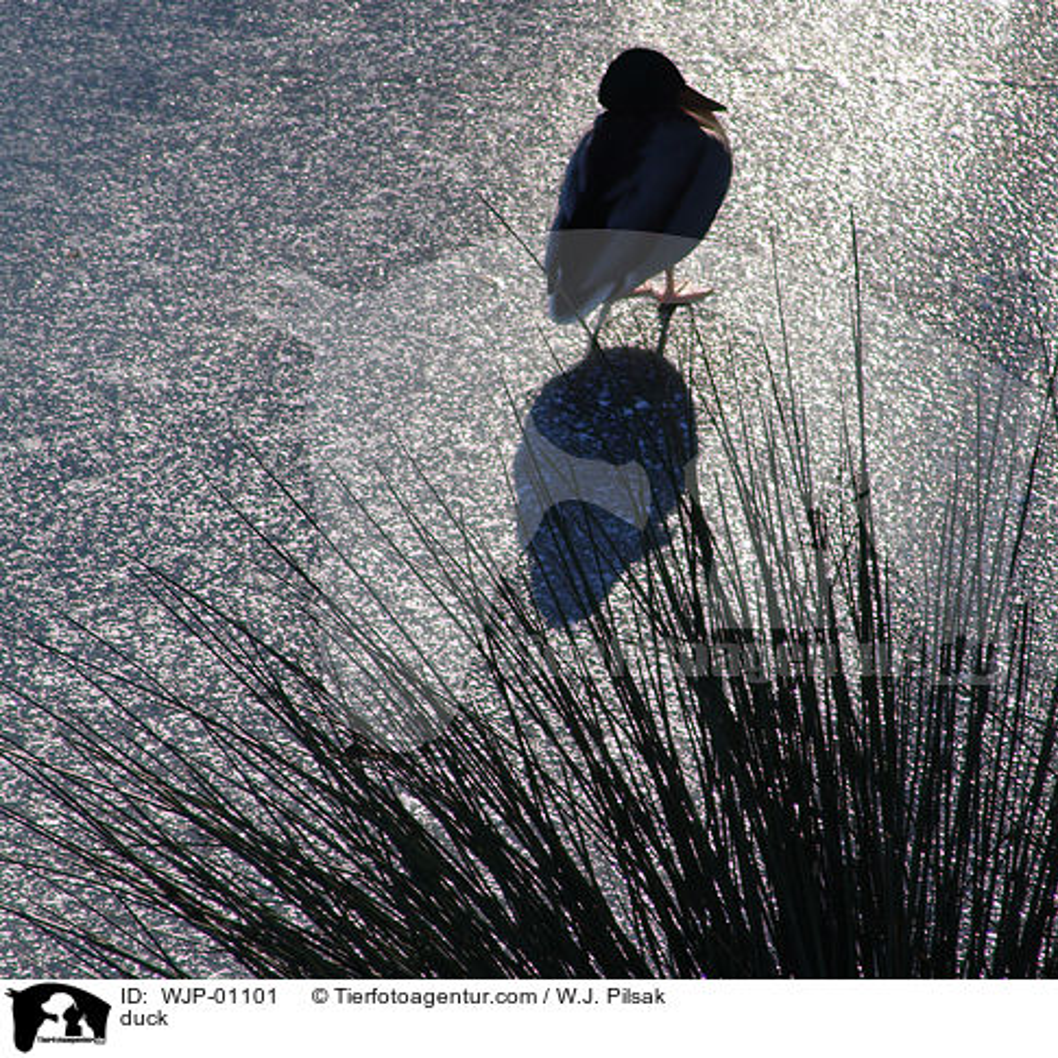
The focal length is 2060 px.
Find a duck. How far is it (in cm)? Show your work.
Position in the image: (638, 193)
Endpoints: (592, 334), (677, 68)
Span in the image = √((677 - 592)² + (334 - 68)²) = 279 px
Physical span ≈ 29.0 cm
Distance = focal length · physical span / span in the image = 2060 · 29.0 / 279 = 214.1 cm
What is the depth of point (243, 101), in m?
2.493
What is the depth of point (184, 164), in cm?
239.4
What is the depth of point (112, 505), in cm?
200.9
